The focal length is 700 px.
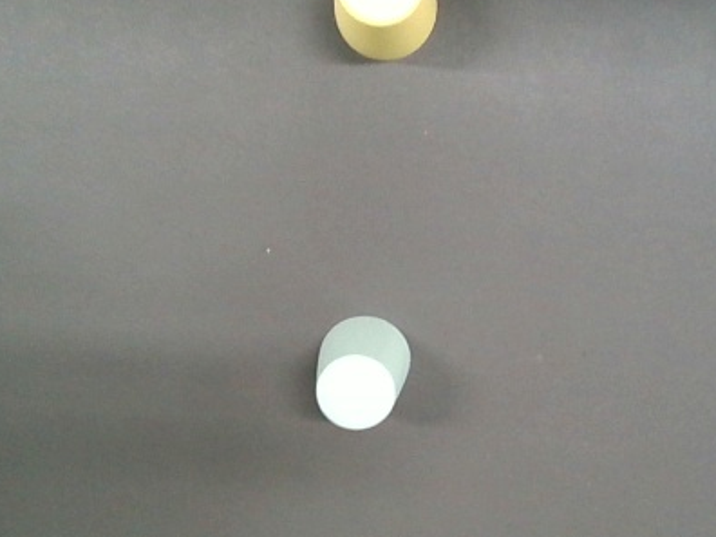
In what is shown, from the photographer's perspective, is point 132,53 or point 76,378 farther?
point 76,378

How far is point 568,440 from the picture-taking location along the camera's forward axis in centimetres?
57.5

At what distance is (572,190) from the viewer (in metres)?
0.544

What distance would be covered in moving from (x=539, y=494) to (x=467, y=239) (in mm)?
230

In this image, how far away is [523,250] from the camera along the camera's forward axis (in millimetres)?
554

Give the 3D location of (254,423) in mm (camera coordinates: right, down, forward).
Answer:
(-88, 134, 595)

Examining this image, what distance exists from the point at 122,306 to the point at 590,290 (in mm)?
384

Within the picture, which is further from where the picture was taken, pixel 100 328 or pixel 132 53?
pixel 100 328

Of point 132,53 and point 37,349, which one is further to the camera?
point 37,349

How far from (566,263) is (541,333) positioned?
0.200 ft

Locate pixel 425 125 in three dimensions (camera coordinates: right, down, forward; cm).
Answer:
(5.3, -10.9, 54.6)

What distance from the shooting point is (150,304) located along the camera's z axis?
0.586m

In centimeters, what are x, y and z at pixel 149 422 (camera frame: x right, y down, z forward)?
(-17.9, 13.3, 60.2)

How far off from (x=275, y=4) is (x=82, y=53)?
0.507 feet

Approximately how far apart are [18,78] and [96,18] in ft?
0.256

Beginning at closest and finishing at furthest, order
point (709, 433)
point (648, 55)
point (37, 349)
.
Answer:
point (648, 55)
point (709, 433)
point (37, 349)

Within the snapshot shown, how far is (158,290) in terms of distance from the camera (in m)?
0.584

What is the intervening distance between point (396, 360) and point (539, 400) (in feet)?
0.441

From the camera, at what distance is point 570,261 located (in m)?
0.552

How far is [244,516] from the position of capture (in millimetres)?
609

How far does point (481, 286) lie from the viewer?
561 millimetres

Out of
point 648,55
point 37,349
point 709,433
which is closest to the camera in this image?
point 648,55

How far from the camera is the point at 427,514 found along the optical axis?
59.5 cm
